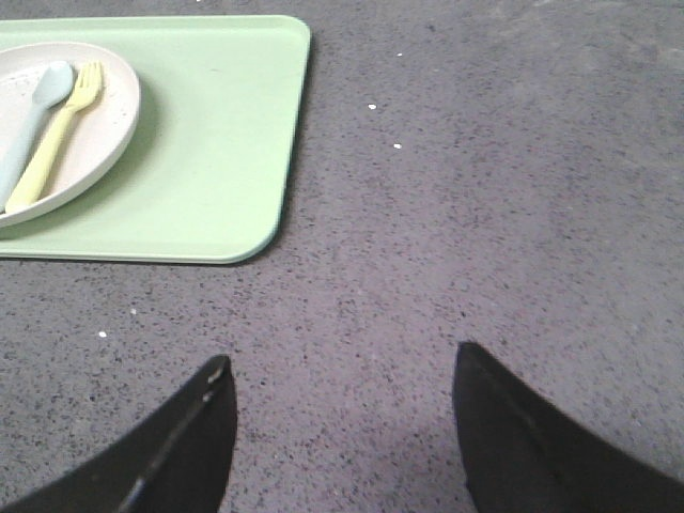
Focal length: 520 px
**Question:** In this image, should the gripper shift left or right to widen the gap between itself and the plate near (100, 134)?
a. left
b. right
**Answer:** b.

**Question:** quick one: gripper goes right, does it move toward the fork near (27, 191)?
a. No
b. Yes
**Answer:** a.

**Question:** In the direction the gripper is pointing, would moving 71 cm take the fingertips beyond the plate near (100, 134)?
a. No
b. Yes
**Answer:** b.

